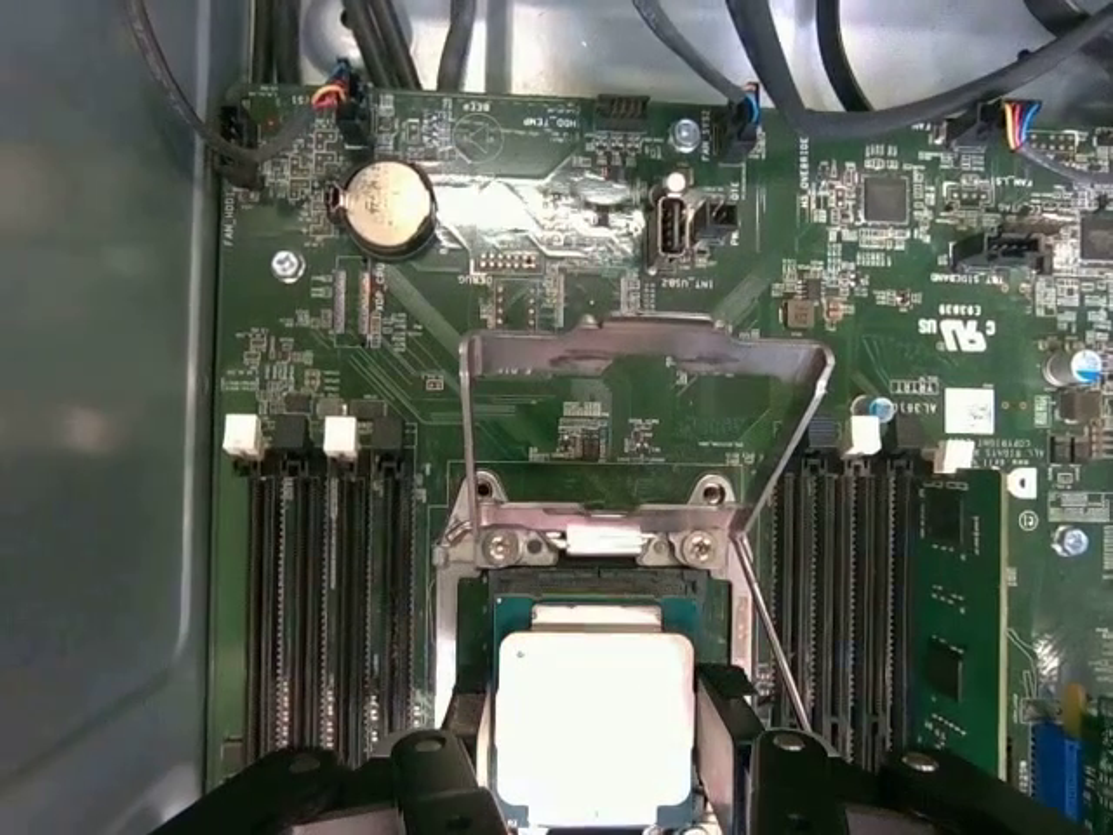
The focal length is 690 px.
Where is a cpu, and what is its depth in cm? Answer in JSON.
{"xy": [595, 714], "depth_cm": 15.0}
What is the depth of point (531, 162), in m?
0.17
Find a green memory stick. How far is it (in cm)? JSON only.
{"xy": [957, 628], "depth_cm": 15.1}
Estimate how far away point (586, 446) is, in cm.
16.8
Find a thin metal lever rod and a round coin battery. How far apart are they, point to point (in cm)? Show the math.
Thin metal lever rod: pixel (776, 646), depth ≈ 16.8 cm
Round coin battery: pixel (386, 207), depth ≈ 16.0 cm
Offset across the image ≈ 14.0 cm
Depth offset = 16.8 − 16.0 = 0.8 cm
Straight-line distance = √(offset across the image² + depth offset²) = √(14.0² + 0.8²) = 14.0 cm
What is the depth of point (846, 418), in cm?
15.6
